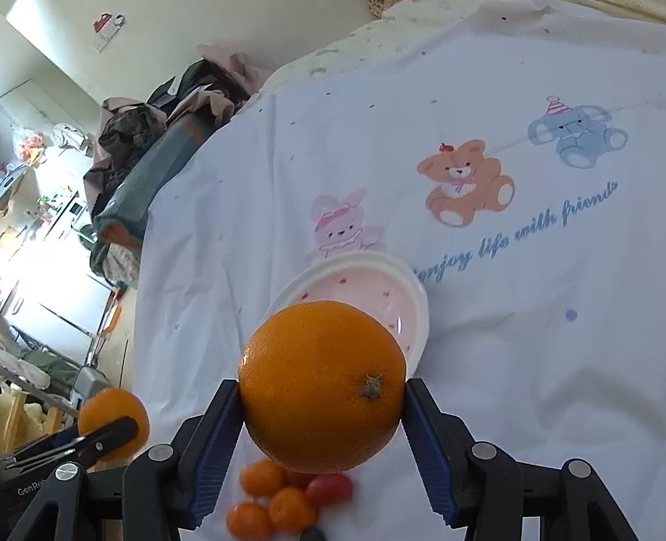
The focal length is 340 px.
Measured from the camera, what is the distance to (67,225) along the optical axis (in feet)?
7.20

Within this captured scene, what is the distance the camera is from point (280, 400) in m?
0.10

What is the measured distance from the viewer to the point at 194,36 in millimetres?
1218

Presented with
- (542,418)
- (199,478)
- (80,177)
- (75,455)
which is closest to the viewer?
(199,478)

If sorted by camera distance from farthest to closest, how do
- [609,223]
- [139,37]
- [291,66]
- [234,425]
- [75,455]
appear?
[139,37]
[291,66]
[609,223]
[75,455]
[234,425]

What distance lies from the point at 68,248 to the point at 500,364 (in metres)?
2.98

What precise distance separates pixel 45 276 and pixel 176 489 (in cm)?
281.9

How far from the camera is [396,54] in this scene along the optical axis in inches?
27.94

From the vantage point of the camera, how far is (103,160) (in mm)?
847

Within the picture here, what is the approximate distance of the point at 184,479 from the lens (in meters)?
0.06

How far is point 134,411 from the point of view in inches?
8.13

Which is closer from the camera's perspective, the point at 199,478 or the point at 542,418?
the point at 199,478

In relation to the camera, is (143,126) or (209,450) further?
(143,126)

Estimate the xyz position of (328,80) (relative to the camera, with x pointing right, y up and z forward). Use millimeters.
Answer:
(-7, 479, 763)

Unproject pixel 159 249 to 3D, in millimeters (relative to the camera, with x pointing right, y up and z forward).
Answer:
(-307, 43, 552)

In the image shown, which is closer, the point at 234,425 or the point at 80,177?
the point at 234,425

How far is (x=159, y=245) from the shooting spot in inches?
21.83

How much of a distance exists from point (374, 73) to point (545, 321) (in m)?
0.66

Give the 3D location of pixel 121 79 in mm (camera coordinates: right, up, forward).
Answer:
(-1044, 994, 1284)

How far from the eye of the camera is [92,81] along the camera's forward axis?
1242 millimetres

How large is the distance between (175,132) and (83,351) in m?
2.10

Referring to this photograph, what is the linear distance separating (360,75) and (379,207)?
18.92 inches

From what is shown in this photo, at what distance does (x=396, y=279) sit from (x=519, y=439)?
191 mm
